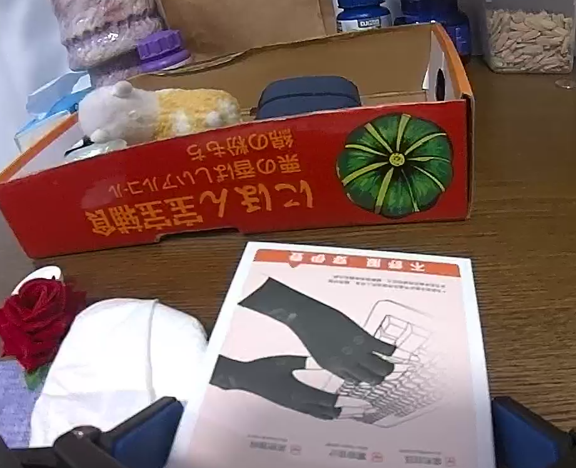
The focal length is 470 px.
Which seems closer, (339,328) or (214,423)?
(214,423)

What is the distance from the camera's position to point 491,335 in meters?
0.17

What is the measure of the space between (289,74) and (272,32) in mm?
98

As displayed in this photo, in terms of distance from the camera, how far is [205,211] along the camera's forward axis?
0.27 metres

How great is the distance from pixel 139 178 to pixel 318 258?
13.5cm

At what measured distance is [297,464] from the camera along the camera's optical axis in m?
0.10

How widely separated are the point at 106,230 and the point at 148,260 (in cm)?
4.1

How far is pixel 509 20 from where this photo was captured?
40.0cm

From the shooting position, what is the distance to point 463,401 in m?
0.12

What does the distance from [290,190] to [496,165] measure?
140 millimetres

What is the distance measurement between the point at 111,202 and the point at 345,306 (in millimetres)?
183

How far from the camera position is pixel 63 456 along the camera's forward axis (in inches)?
2.85

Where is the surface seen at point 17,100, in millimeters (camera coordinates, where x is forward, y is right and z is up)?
(712, -490, 252)

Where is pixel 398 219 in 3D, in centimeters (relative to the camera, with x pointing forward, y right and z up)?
(24.3, 5.8, 0.8)

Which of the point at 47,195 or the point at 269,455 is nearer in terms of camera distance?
the point at 269,455

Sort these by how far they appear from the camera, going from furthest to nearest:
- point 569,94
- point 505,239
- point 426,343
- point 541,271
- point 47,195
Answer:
point 569,94 → point 47,195 → point 505,239 → point 541,271 → point 426,343

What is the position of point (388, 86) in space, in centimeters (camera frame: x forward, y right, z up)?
(41.5, 9.0, 14.0)

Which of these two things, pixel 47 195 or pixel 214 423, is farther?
pixel 47 195

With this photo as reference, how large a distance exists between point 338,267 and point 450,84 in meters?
0.15

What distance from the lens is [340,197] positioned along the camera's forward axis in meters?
0.24

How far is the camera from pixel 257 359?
135mm

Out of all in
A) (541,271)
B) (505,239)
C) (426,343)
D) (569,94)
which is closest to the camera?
(426,343)

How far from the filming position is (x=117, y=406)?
0.15 metres
